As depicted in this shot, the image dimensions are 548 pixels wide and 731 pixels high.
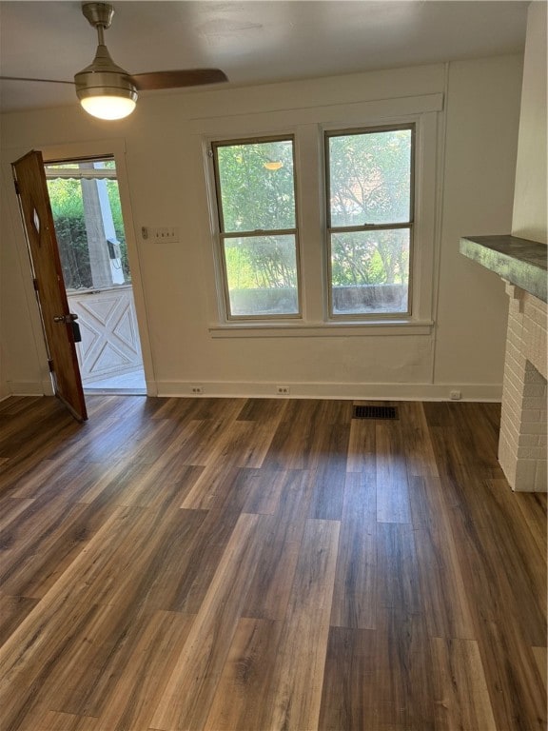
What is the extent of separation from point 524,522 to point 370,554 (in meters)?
0.83

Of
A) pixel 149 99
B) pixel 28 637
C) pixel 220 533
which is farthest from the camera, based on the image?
pixel 149 99

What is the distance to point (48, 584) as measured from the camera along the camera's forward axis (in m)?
2.12

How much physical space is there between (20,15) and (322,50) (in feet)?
5.47

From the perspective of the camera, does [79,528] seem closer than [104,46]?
No

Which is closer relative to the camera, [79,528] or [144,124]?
[79,528]

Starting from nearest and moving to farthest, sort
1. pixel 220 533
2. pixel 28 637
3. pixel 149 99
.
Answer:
pixel 28 637 → pixel 220 533 → pixel 149 99

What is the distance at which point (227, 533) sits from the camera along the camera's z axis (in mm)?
2389

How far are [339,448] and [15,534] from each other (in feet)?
6.67

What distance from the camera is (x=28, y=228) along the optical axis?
13.1 feet

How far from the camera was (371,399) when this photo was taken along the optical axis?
3.98 meters

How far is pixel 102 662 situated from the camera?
5.62 feet

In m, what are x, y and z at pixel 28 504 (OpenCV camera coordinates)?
(-1.49, 0.85, 2.75)

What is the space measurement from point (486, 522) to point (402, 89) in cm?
297

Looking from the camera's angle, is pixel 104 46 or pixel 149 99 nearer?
pixel 104 46

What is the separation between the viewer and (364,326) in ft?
12.6

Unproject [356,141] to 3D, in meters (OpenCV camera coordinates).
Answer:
(0.64, -1.75, 3.54)

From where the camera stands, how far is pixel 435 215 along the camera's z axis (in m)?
3.48

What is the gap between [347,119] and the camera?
135 inches

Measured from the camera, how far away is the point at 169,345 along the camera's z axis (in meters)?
4.27

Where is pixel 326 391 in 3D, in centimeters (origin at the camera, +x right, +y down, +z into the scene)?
(47, 23, 407)

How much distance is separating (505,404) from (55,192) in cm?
551

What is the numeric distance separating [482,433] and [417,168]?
2.04 m
